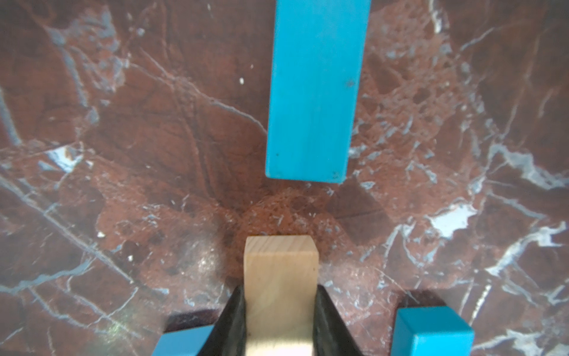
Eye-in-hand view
What's the length of the vector from the teal block at pixel [314, 92] to the tan block at pixel [281, 271]?
The distance of the teal block at pixel [314, 92] from the tan block at pixel [281, 271] is about 6.4 cm.
The teal block at pixel [314, 92] is how far from the camera?
The z-distance from the camera to the teal block at pixel [314, 92] is 6.7 cm.
What's the depth of the tan block at pixel [281, 271] in this frame?
In this image, the depth of the tan block at pixel [281, 271] is roughly 7.9 cm.
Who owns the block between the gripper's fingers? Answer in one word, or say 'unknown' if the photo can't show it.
Unknown
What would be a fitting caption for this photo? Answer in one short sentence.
A gripper with dark fingers is around a tan block, with bright blue blocks nearby.
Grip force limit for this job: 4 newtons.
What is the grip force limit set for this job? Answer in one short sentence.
The grip force limit is 4 newtons.
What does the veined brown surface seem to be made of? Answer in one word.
Marble
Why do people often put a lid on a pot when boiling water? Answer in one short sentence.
A lid keeps heat in so the water boils faster.
